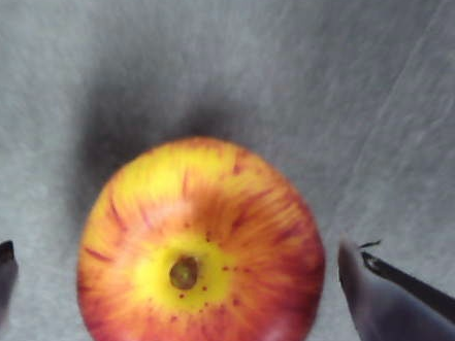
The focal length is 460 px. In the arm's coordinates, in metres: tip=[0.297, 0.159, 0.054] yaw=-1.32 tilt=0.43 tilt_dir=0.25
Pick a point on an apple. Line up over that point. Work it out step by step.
Apple: pixel (201, 265)
Where the gripper would land: (182, 255)
Error right in the image ~ 0.005 m
Error up in the image ~ 0.000 m
Image right, in the arm's axes = (cos(yaw), sin(yaw)) = (cos(-1.32), sin(-1.32)) = (0.248, -0.969)
Image up, in the arm's axes = (-sin(yaw), cos(yaw)) = (0.969, 0.248)
Move = error right * image right + error up * image up = 0.005 * (0.248, -0.969) + 0.000 * (0.969, 0.248) = (0.001, -0.005) m
New position = tip + move = (0.297, 0.159) + (0.001, -0.005) = (0.298, 0.154) m
Distance to move = sqrt(0.001**2 + (-0.005)**2) = 0.005 m
Lined up before moving (within 0.02 m)? 0.005 < 0.02, so yes
